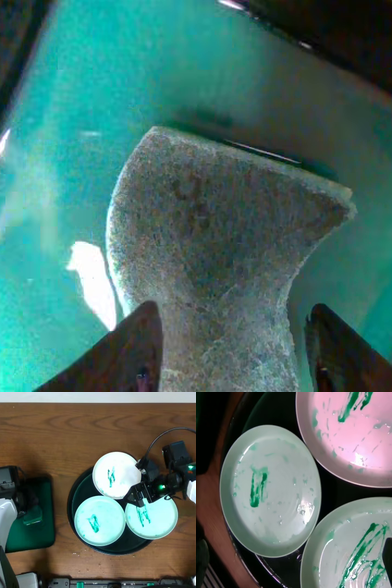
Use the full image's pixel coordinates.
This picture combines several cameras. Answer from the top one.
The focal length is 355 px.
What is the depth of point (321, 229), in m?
0.118
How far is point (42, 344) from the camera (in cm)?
12.9
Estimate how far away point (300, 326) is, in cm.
13.9
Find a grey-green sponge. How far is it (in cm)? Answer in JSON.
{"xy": [222, 228], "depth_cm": 11.7}
